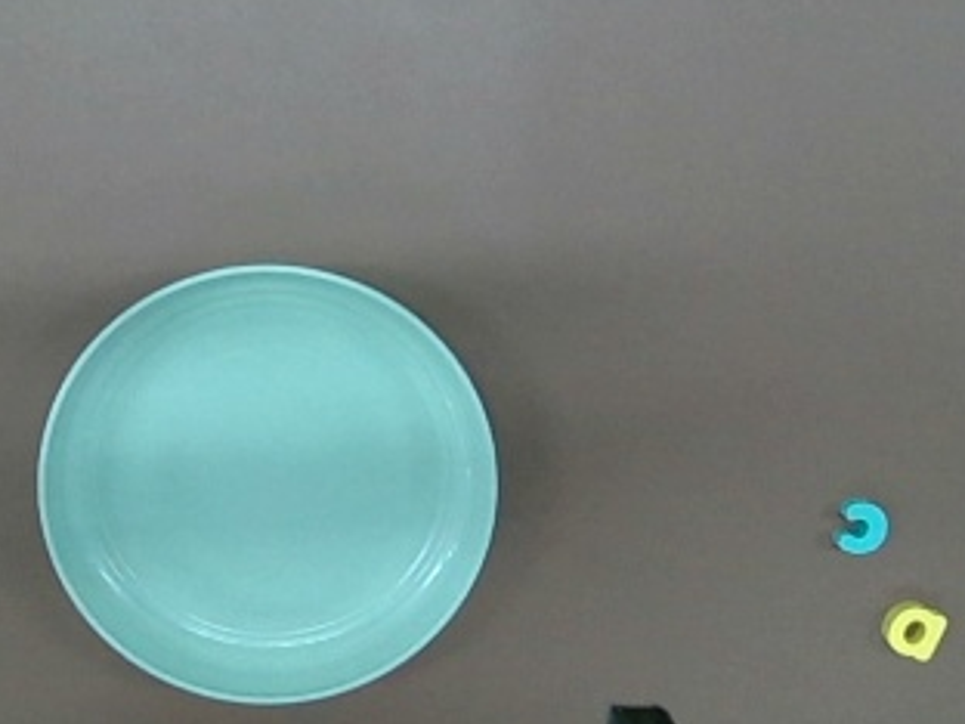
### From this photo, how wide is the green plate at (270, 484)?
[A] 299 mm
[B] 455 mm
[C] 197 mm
[C]

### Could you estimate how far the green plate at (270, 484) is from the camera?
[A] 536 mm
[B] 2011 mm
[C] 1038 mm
[A]

